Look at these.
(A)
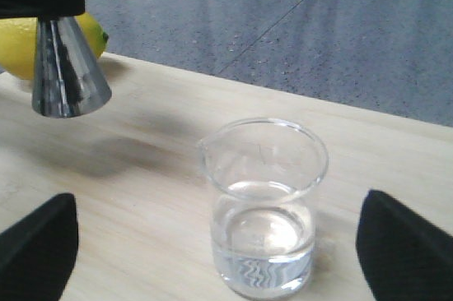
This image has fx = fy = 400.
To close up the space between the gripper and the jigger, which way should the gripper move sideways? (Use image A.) Left.
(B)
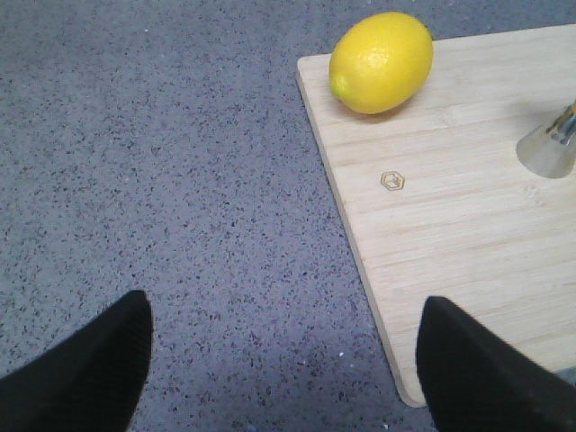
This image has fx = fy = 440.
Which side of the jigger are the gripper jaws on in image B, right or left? Left.
